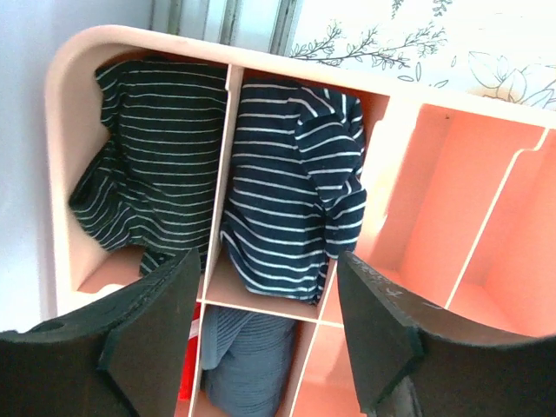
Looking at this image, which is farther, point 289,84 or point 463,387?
point 289,84

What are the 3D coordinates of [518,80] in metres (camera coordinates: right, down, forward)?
(0.130, -0.069, 0.203)

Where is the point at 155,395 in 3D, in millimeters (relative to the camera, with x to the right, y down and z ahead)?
(-31, 48, 93)

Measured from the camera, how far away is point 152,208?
177 millimetres

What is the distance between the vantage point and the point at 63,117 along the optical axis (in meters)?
0.137

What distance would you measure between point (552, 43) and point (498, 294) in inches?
5.96

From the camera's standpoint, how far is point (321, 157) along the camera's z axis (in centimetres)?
16.2

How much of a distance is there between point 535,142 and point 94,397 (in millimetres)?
165

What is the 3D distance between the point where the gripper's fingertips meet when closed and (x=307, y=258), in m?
0.037

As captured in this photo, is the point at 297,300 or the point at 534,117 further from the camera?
the point at 297,300

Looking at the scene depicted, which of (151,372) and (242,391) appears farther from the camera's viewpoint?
(242,391)

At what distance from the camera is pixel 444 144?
21.5 centimetres

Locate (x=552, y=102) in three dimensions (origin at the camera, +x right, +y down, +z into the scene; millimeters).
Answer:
(151, -58, 207)

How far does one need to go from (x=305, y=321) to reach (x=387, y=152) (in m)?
0.109

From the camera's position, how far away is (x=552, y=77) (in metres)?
0.202

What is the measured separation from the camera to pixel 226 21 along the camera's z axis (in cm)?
20.9

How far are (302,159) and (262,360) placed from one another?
0.123 meters

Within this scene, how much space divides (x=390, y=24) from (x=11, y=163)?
0.598 feet

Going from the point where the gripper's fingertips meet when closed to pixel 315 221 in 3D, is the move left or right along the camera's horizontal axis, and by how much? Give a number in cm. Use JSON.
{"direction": "right", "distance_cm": 2.2}

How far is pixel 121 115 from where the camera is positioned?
0.521ft

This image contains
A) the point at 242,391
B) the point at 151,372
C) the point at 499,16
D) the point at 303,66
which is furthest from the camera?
the point at 242,391

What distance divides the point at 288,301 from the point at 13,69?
6.09 inches

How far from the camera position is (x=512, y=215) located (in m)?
0.233

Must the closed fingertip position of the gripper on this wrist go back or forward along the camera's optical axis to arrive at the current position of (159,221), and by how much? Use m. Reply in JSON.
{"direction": "forward", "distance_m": 0.029}

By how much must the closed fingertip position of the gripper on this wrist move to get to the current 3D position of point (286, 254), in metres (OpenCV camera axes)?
(0.008, 0.001, 0.029)

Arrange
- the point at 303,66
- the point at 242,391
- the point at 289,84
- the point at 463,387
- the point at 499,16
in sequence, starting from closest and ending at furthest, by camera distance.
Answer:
the point at 463,387 → the point at 303,66 → the point at 289,84 → the point at 499,16 → the point at 242,391

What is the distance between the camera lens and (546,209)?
8.82 inches
